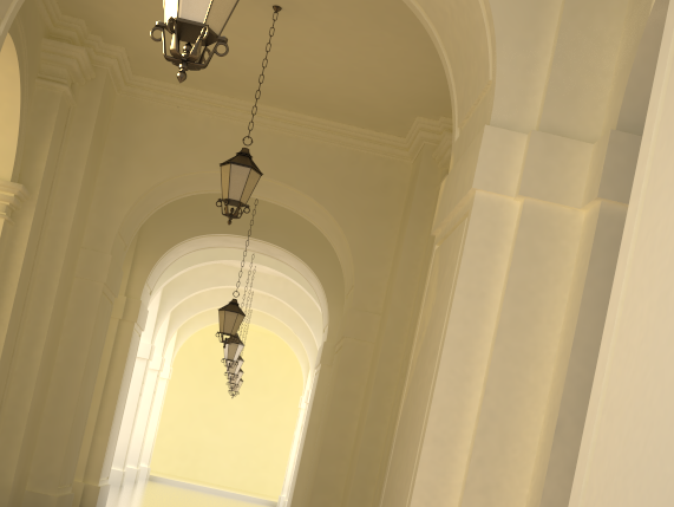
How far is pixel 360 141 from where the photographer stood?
51.3 ft

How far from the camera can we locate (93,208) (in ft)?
49.9

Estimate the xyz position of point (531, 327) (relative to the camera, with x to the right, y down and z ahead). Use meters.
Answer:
(1.24, 0.48, 6.64)

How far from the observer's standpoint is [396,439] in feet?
25.4

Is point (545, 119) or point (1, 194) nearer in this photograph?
point (545, 119)

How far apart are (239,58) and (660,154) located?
11.0 meters

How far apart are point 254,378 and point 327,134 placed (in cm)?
2684

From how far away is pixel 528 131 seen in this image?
6989mm

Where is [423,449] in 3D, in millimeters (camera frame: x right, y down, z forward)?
(554, 1248, 6531)

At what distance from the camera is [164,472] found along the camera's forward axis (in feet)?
132

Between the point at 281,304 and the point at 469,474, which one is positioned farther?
the point at 281,304

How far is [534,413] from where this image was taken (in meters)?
6.54

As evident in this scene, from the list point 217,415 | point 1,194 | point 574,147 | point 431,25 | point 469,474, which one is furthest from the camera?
point 217,415

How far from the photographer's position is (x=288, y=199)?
1631 centimetres

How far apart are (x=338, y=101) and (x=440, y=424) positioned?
28.8ft

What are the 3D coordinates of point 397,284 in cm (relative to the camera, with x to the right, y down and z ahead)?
(83, 43, 1438)

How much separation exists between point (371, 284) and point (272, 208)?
5.17m

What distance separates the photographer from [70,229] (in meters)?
14.1

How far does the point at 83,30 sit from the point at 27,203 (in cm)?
241

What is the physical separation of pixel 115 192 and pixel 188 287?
13590mm

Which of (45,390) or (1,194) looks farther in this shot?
(45,390)

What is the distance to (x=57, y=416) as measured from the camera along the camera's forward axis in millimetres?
14583

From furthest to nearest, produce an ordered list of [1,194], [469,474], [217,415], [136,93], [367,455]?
[217,415] > [136,93] > [367,455] > [1,194] > [469,474]
